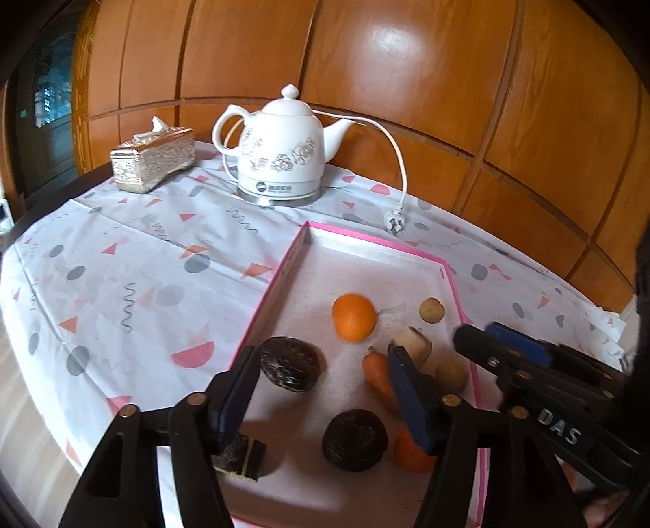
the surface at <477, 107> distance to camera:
12.2 inches
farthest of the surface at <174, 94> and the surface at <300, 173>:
The surface at <174, 94>
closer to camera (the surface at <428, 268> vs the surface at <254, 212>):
The surface at <428, 268>
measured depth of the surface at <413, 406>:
2.9 inches
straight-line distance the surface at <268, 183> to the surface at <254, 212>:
2.1 inches
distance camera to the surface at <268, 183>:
14.1 inches
